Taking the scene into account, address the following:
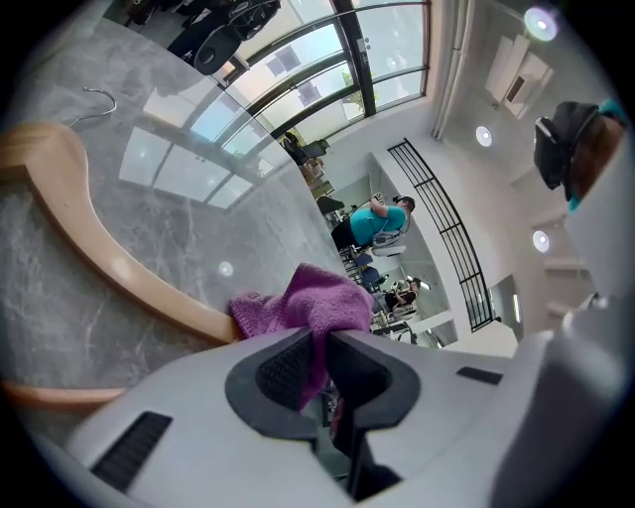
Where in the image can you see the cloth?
(317, 308)

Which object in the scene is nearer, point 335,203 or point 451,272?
point 335,203

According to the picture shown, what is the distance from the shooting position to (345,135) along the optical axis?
3297 mm

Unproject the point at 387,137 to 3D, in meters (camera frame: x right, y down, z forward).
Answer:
(2.167, -3.566, 3.619)

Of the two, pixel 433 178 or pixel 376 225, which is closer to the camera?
pixel 376 225

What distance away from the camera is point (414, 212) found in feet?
12.271

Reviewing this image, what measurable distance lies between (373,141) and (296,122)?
93.70 inches

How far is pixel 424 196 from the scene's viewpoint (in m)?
3.710

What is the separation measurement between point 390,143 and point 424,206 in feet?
7.621

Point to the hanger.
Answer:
[109, 258]

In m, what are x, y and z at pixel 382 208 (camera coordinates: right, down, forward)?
(0.717, -0.496, 1.505)

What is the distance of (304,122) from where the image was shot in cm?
287.2

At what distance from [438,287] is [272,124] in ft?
20.794

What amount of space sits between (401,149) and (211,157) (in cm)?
575.9

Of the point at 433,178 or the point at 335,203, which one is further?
the point at 433,178

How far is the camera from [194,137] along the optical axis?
153mm

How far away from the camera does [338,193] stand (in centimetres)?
560.4

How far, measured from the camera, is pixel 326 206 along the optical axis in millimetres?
1742

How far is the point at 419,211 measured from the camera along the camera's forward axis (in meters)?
3.701
